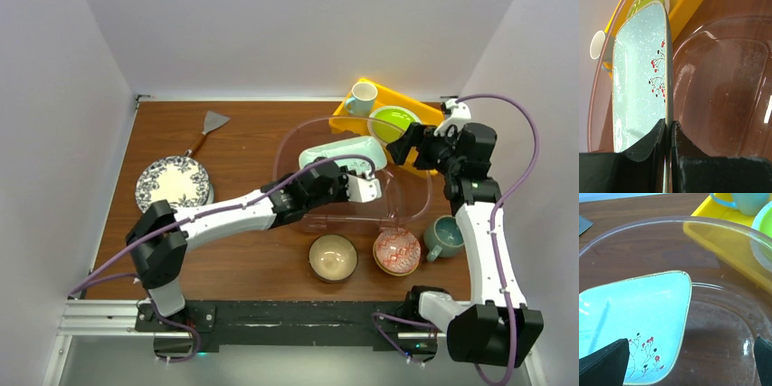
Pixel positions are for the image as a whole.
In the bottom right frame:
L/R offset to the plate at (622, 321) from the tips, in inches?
Left: 3.6 in.
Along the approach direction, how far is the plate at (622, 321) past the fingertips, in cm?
Around 9.4 cm.
